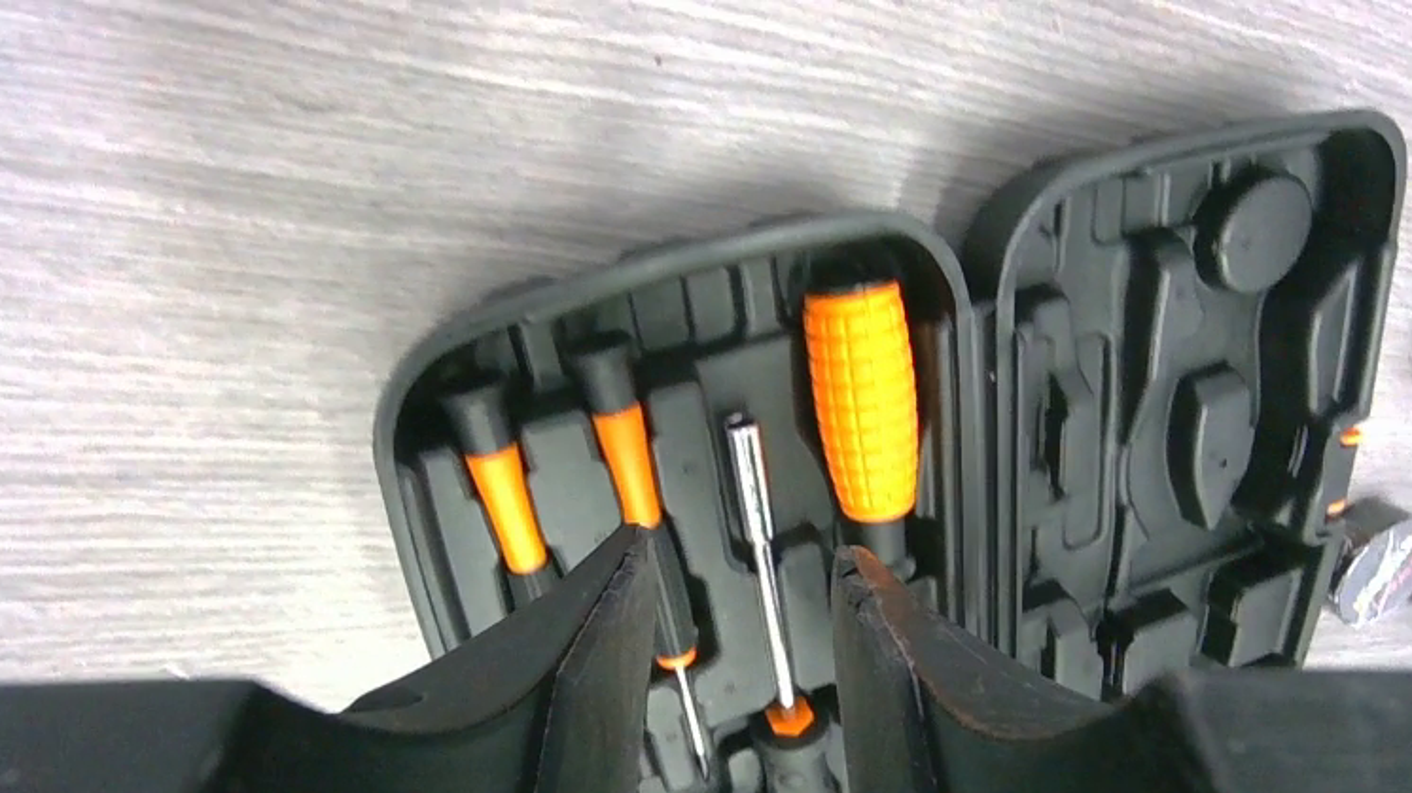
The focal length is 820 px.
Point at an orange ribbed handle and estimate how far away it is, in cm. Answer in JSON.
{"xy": [860, 354], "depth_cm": 20.1}
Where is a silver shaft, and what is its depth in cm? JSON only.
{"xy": [742, 430], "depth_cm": 20.0}
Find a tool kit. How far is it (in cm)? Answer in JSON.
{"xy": [1049, 411], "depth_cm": 24.6}
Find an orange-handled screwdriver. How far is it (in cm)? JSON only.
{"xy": [604, 373], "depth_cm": 18.2}
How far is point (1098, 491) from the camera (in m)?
0.282
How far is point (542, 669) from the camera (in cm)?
8.3
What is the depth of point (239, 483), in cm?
19.0
